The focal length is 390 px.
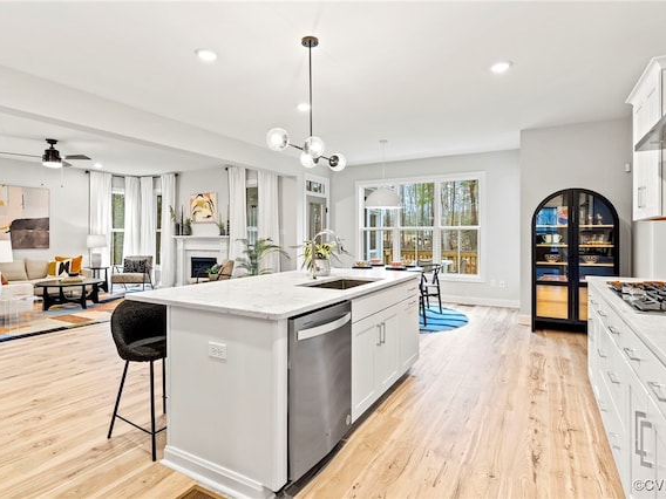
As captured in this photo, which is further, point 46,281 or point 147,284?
point 147,284

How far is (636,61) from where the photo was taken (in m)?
3.36

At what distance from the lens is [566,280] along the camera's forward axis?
4.96m

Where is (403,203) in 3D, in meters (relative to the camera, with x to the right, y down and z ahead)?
(1.44, -0.94, 7.90)

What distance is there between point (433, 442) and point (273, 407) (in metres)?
1.17

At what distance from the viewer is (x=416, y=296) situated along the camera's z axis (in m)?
3.61

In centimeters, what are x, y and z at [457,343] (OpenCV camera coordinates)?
(147, 111, 460)

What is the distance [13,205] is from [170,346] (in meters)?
7.77

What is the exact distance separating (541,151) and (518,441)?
168 inches

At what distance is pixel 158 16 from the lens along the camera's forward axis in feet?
8.71

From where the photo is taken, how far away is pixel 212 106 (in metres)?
4.44

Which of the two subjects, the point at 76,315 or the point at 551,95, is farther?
the point at 76,315

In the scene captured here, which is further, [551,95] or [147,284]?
[147,284]

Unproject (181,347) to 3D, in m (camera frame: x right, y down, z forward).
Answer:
(-0.82, 0.53, 2.08)

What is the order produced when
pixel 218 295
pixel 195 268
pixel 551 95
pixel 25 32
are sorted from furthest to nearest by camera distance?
pixel 195 268 > pixel 551 95 > pixel 25 32 > pixel 218 295

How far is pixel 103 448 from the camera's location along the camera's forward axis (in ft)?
7.53

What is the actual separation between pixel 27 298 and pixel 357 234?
572cm

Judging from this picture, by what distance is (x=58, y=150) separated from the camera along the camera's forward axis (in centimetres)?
663

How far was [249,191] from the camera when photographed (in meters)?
8.03

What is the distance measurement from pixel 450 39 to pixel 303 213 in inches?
192

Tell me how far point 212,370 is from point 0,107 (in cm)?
334

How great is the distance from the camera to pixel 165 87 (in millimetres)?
3882

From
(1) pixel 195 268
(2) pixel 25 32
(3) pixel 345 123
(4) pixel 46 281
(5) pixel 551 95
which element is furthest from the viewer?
(1) pixel 195 268
